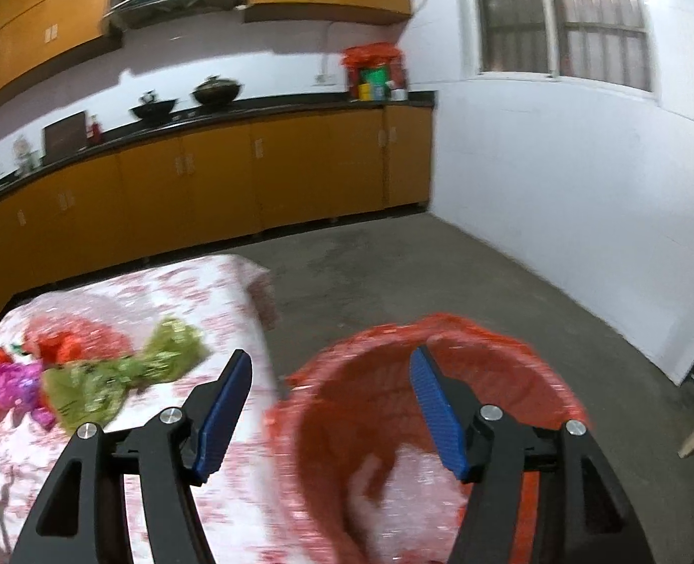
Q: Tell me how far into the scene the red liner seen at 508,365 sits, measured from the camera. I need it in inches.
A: 11.6
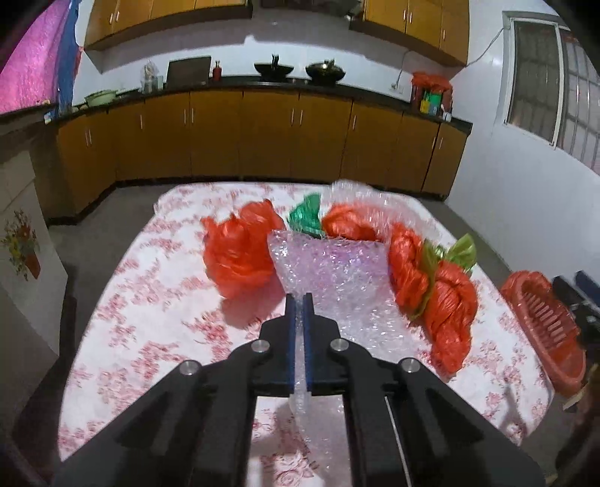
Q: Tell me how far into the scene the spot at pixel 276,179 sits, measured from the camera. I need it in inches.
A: 66.5
